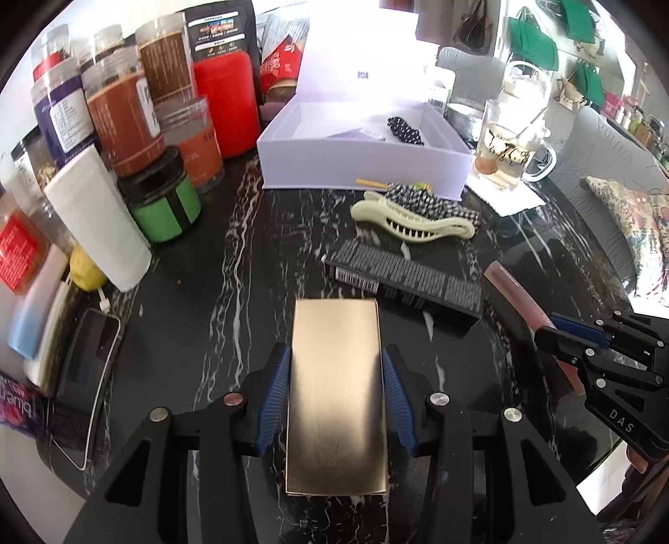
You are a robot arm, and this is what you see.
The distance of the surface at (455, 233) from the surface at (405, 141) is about 181 mm.
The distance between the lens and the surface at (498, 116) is 203 mm.
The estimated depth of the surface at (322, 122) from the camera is 375 mm.
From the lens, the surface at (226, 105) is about 246 mm away.
